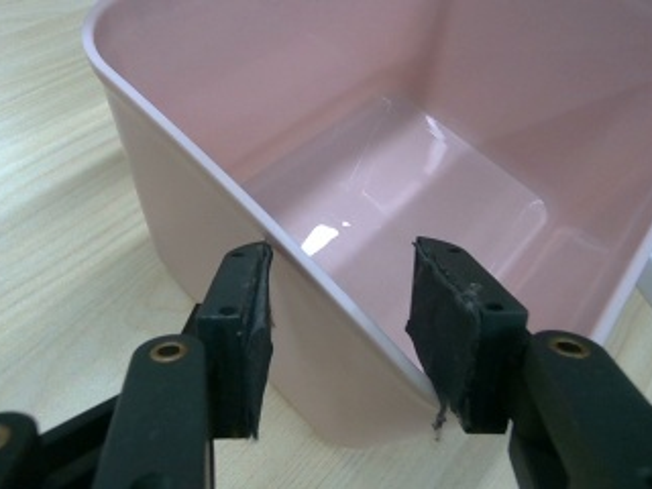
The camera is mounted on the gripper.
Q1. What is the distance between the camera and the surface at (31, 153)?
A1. around 24.3 cm

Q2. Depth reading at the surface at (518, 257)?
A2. around 25.8 cm

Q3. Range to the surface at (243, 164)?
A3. around 23.7 cm

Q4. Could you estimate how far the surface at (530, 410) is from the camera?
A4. around 6.9 cm

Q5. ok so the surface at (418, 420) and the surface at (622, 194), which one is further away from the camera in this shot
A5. the surface at (622, 194)

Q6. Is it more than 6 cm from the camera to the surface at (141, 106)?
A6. yes

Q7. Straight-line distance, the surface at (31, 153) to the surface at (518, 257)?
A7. around 28.4 cm

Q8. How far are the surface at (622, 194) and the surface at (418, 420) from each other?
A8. around 20.7 cm

